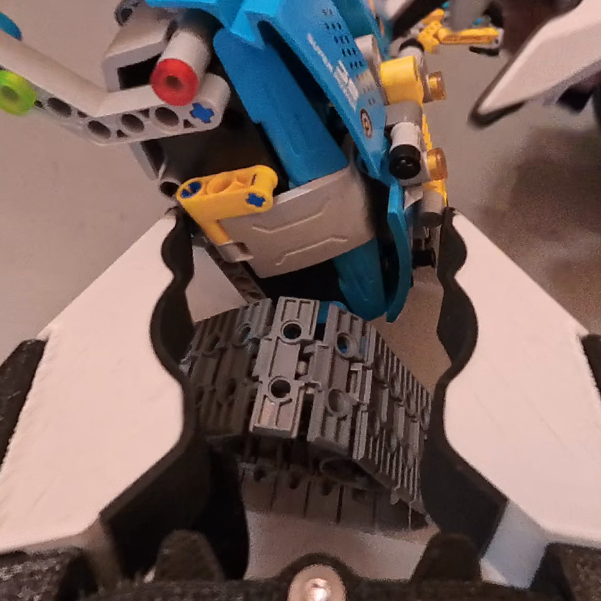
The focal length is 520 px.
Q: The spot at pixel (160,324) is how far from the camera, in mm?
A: 95 mm
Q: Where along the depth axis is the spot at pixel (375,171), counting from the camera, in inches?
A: 4.5 in
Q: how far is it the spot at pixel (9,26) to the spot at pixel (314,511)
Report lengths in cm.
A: 16.9 cm
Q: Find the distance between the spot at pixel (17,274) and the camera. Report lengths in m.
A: 0.220 m
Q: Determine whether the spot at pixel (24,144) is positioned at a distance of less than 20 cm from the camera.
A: no
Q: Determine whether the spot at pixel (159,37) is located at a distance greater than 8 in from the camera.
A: no
